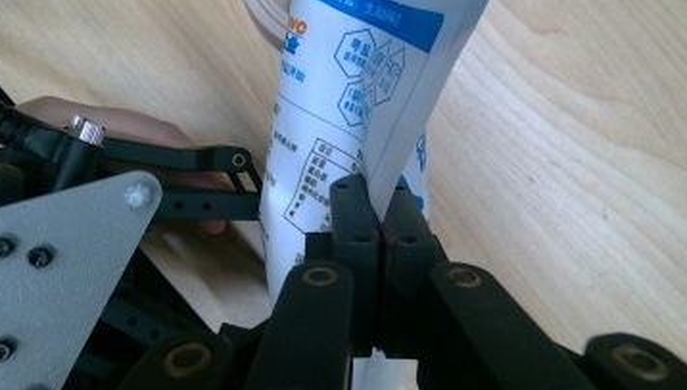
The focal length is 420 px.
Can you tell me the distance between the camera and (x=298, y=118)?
4.46 inches

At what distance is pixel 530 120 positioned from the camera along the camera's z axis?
0.795 feet

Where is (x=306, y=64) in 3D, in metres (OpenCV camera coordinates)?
(-0.010, -0.034, 0.109)

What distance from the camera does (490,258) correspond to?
24.1 cm

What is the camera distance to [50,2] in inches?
9.44

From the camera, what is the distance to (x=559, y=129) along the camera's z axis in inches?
9.54

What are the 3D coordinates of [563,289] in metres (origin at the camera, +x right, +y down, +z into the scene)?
(0.126, 0.054, 0.242)

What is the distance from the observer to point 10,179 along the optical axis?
0.107 metres

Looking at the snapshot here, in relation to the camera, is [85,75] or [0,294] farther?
[85,75]

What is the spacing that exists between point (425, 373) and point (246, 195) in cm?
10.7

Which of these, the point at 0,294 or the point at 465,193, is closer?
the point at 0,294

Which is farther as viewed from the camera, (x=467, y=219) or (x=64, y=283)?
(x=467, y=219)

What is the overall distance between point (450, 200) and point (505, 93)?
0.070 m

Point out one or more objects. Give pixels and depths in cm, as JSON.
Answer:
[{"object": "pouch", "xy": [355, 72], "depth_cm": 10.5}]

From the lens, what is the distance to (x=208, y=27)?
24.0 centimetres

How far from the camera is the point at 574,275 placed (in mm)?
242

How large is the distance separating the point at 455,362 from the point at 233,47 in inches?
8.85

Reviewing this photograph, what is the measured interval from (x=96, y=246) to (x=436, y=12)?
0.106m
